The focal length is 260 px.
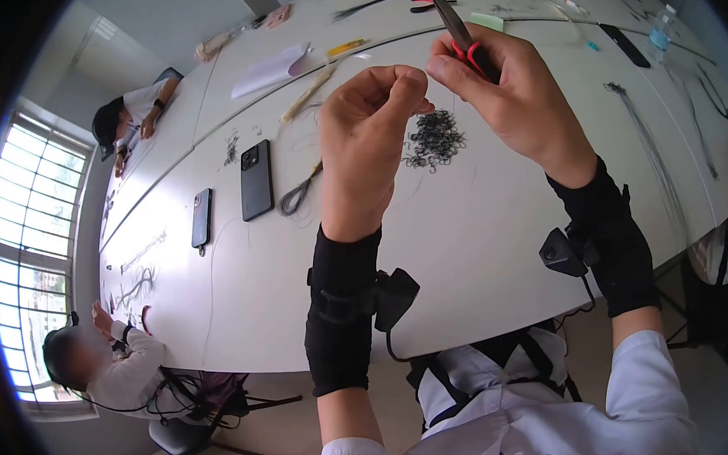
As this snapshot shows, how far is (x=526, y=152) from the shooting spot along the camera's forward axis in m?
0.139

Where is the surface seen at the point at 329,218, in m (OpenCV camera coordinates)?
(-0.026, -0.007, 0.191)

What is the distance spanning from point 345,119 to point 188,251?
56.6 cm

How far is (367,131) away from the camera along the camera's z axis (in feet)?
0.532

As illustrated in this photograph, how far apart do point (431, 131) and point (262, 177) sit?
31.9cm

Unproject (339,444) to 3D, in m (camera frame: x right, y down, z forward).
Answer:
(-0.032, 0.216, 0.195)

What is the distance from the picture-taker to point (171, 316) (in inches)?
20.87

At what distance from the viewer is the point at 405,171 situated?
1.278 ft

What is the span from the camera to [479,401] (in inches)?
12.92

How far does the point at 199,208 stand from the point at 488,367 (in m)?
0.708

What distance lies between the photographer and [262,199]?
1.517ft

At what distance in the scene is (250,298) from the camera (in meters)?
0.443

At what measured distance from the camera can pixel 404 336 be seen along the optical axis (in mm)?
352

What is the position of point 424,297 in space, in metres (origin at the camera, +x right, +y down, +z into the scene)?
(0.086, 0.099, 0.358)

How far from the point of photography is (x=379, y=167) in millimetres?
166
